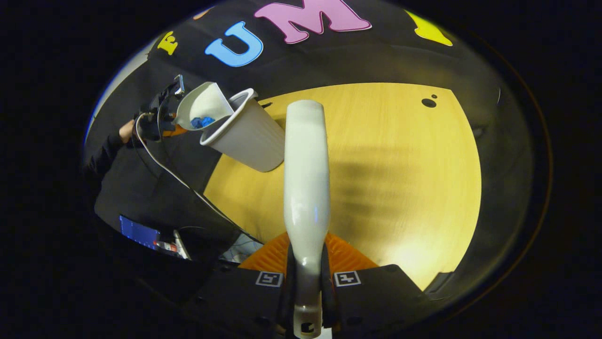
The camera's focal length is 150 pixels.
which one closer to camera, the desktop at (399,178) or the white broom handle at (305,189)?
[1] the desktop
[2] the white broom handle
[2]
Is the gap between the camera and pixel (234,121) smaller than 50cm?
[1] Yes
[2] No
[1]
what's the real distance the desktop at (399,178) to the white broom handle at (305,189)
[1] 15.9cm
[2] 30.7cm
[2]
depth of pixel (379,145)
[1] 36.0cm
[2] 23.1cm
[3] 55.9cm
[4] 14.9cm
[1]
